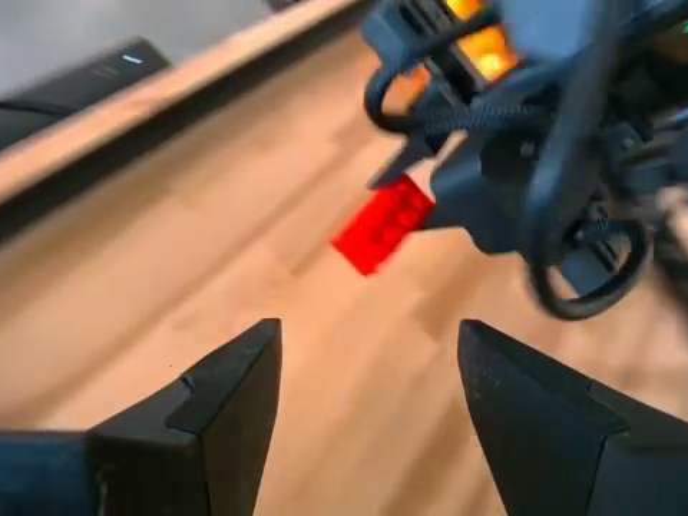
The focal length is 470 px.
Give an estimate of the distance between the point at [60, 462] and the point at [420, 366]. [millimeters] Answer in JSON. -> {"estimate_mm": 388}
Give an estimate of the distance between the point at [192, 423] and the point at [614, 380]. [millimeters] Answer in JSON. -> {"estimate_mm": 596}
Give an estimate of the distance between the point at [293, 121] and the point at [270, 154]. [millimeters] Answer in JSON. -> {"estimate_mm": 40}
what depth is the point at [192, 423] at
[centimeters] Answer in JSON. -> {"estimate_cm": 6.0}
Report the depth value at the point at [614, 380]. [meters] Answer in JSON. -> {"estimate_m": 0.539}
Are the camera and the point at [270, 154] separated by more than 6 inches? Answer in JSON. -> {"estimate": true}
